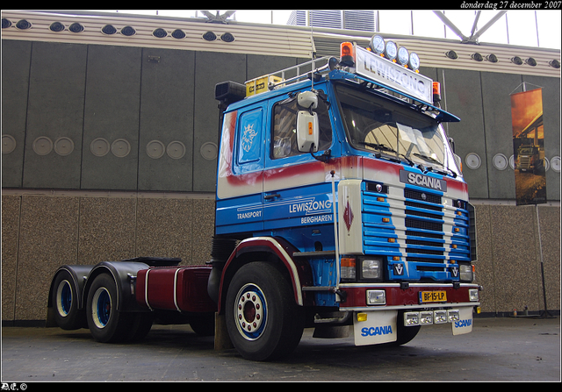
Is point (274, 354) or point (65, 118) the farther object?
point (65, 118)

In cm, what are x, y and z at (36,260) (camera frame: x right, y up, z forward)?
(-539, -141, 1098)

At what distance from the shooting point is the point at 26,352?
22.4 feet

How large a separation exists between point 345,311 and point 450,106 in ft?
32.1

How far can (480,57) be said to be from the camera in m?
13.9

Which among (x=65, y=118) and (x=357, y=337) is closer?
(x=357, y=337)

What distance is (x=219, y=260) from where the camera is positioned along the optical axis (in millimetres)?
6602

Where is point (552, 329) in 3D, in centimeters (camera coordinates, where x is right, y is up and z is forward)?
(535, -263, 981)

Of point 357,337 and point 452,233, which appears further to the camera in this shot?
point 452,233

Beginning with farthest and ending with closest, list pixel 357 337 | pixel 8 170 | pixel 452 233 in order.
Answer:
pixel 8 170, pixel 452 233, pixel 357 337

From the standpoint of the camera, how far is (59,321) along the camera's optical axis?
343 inches

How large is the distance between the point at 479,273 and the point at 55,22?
12.1 m

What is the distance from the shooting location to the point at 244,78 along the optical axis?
12.4 metres

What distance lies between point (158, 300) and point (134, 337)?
121cm

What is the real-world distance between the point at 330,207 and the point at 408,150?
4.79ft

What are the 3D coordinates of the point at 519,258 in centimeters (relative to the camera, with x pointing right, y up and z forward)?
(614, -161, 1284)

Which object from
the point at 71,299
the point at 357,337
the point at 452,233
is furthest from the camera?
the point at 71,299

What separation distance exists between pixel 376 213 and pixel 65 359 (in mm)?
4130

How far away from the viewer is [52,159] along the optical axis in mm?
11438

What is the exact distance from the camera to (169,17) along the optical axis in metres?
12.7

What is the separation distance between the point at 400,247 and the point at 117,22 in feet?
32.9

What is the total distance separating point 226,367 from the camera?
17.7 feet

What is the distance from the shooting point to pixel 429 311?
555cm
